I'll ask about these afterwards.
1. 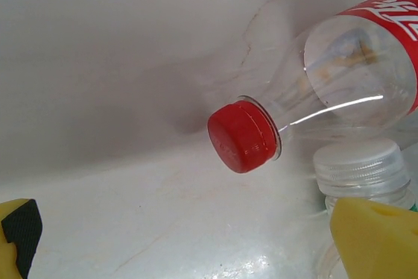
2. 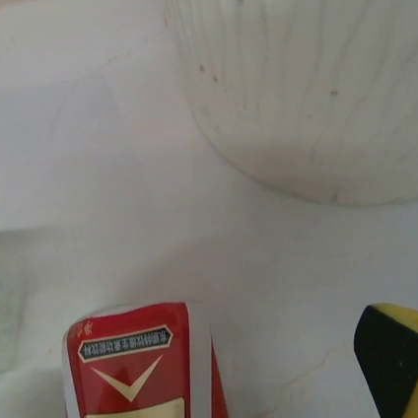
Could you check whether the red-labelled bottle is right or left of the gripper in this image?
left
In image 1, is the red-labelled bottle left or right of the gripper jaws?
right
